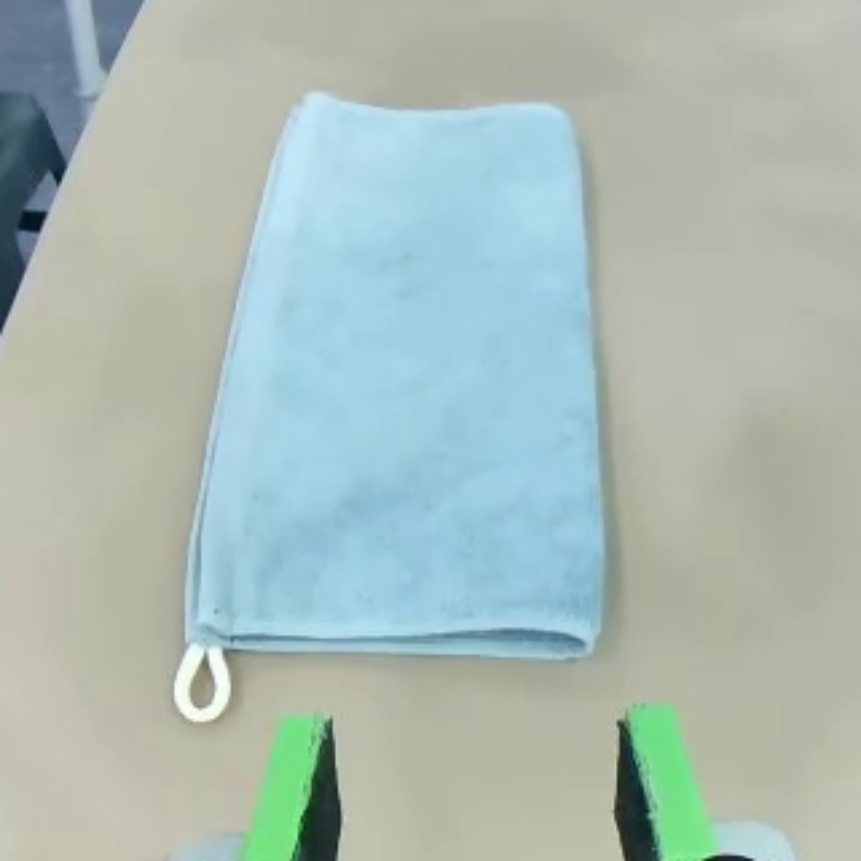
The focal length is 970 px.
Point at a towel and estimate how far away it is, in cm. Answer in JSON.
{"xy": [409, 425], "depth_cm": 44.5}
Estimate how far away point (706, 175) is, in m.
0.568
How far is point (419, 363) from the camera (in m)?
0.463
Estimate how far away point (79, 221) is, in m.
0.496
